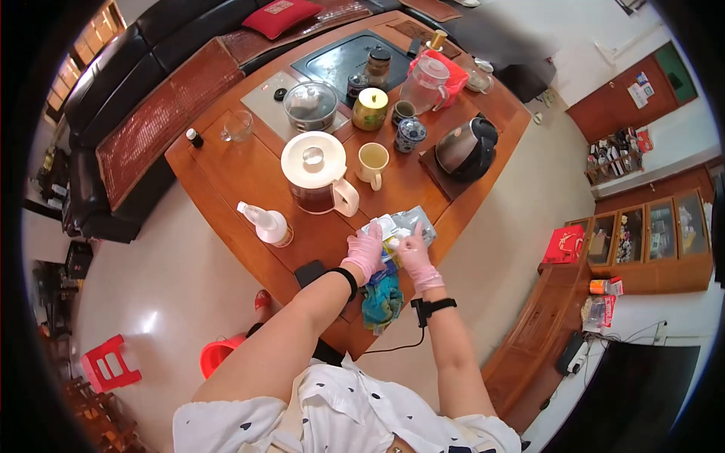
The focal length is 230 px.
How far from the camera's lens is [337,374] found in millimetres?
248

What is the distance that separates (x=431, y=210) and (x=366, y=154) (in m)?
0.265

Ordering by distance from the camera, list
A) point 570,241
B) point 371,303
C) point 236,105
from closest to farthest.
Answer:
point 371,303 → point 236,105 → point 570,241

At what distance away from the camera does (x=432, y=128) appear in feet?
2.518

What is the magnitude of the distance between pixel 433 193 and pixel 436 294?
361 mm

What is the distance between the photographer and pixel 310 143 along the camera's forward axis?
1.455 feet

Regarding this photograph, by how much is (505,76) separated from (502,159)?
1.324m

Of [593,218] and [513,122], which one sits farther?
[593,218]

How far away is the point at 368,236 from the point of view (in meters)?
0.582

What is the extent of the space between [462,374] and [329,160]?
47.9 cm

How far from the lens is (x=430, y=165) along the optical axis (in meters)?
0.726

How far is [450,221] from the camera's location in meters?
0.701

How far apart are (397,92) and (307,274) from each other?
2.126 feet

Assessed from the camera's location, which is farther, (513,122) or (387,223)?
(513,122)

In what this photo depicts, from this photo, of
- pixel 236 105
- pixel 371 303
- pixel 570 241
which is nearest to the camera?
pixel 371 303

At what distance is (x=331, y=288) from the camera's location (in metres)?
0.384

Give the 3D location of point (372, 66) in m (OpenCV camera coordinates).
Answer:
(-0.012, -0.564, 0.663)

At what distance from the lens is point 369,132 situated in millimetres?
707

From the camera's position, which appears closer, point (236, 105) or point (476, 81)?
point (236, 105)

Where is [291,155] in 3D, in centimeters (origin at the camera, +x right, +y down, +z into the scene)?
(-16.9, -14.8, 42.9)

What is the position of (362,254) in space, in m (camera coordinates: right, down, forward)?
(-0.032, 0.054, 0.518)

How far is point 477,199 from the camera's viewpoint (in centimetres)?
73.9

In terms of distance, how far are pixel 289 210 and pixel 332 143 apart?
261mm
